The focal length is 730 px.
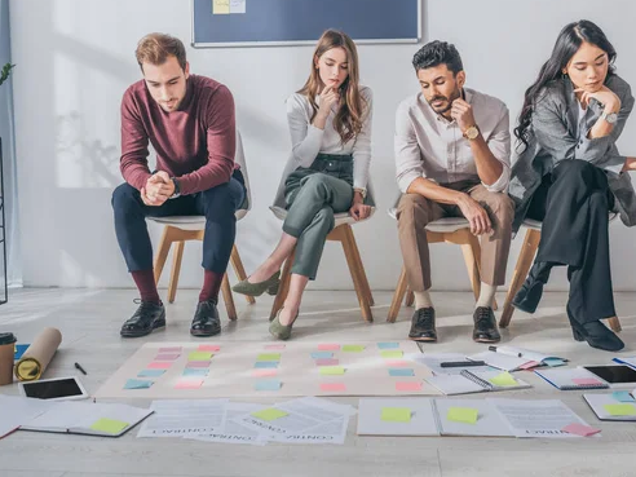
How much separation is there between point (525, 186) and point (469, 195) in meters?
0.19

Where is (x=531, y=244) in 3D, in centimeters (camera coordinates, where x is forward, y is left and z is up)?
(255, -75, -2)

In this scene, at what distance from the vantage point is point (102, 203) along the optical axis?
11.6ft

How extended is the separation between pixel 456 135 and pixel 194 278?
1546mm

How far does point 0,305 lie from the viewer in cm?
311

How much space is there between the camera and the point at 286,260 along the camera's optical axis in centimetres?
265

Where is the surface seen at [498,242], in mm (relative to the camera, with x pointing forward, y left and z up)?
(2394, -595, -13)

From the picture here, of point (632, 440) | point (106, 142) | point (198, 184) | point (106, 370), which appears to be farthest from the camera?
point (106, 142)

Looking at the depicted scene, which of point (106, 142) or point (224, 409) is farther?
point (106, 142)

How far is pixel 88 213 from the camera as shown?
3.53m

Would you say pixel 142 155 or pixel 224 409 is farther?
pixel 142 155

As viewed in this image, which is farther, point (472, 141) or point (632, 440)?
point (472, 141)

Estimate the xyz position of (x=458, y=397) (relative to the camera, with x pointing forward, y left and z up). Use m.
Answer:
(1.80, -0.35, -0.39)

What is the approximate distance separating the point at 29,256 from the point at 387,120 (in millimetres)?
1855

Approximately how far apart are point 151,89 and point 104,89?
1.00 metres

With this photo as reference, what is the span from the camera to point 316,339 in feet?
8.06

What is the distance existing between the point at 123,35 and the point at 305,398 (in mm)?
2270

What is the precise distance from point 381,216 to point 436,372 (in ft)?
4.83

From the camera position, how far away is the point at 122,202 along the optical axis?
2546mm

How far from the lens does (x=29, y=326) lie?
8.87 feet

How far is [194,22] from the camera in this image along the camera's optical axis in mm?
3364

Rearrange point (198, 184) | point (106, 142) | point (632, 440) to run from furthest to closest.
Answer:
point (106, 142), point (198, 184), point (632, 440)

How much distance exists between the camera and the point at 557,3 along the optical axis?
3.20 metres
